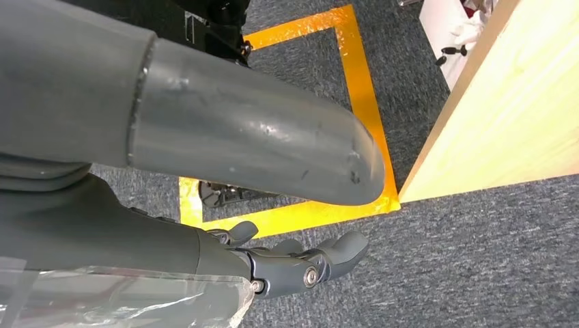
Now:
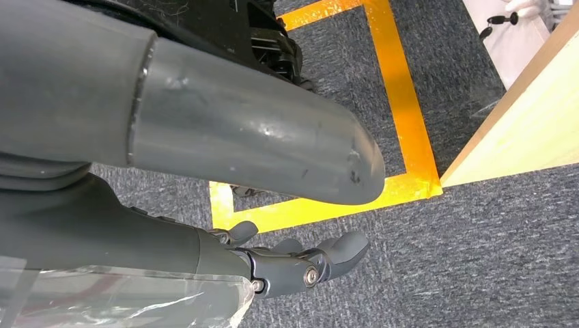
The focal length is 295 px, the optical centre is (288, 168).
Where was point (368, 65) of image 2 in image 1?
[336, 84]
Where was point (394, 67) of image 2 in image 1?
[360, 87]
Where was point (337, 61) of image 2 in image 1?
[308, 79]
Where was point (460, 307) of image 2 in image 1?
[413, 317]
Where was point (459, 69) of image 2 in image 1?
[419, 92]
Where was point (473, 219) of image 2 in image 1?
[427, 234]
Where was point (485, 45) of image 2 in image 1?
[442, 71]
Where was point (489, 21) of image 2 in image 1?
[443, 51]
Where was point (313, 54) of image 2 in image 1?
[285, 71]
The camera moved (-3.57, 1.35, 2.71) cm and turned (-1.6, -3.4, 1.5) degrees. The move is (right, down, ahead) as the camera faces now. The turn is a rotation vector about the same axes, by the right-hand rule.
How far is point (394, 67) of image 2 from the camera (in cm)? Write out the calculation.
Match in image 1: (360, 87)
Lens distortion: small
With the camera's turn undone = (360, 87) rotated by (1.6, 3.4, -1.5) degrees = (377, 75)
Parallax in x = 377 - 394 = -17 px
Pixels from centre = 377 - 288 = 89 px
Depth = (focal length · move right - pixels from centre · move ahead) / parallax = (295 · (-3.57) - 89 · 2.71) / (-17) = (-1053.15 - 241.19) / (-17) = -1294.34 / (-17) = 76.1 cm
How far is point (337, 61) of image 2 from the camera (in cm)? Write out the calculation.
Match in image 1: (308, 79)
Lens distortion: small
With the camera's turn undone = (308, 79) rotated by (1.6, 3.4, -1.5) degrees = (323, 69)
Parallax in x = 323 - 337 = -14 px
Pixels from centre = 323 - 288 = 35 px
Depth = (focal length · move right - pixels from centre · move ahead) / parallax = (295 · (-3.57) - 35 · 2.71) / (-14) = (-1053.15 - 94.85) / (-14) = -1148 / (-14) = 82.0 cm
